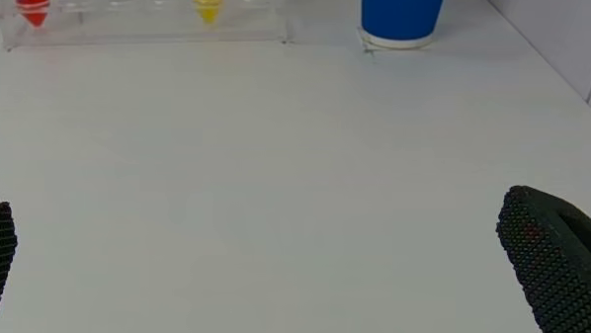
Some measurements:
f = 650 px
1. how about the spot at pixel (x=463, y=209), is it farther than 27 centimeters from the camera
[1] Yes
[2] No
[1] Yes
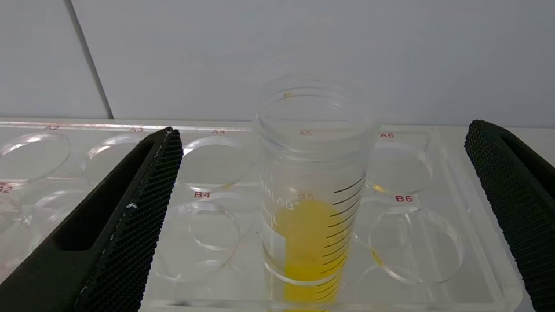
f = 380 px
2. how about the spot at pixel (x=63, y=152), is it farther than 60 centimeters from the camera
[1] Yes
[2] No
[2] No
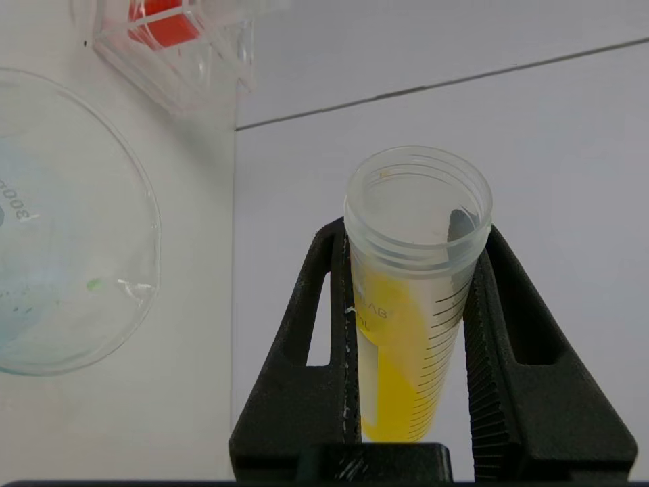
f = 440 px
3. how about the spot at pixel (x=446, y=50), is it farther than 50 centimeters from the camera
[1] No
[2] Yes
[1] No
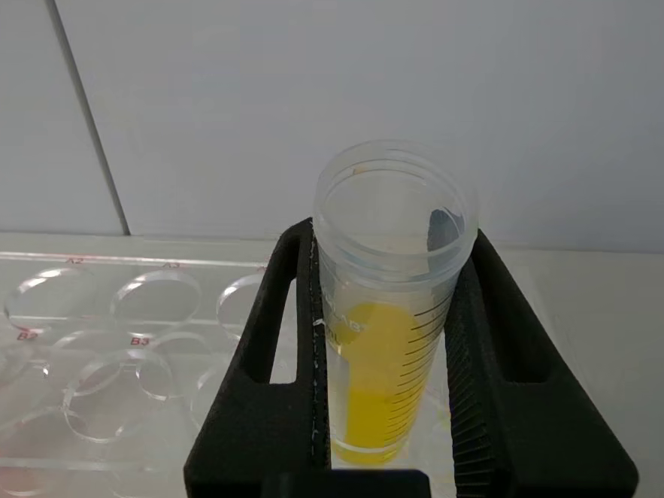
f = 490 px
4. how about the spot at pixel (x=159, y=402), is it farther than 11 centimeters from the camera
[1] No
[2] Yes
[2] Yes
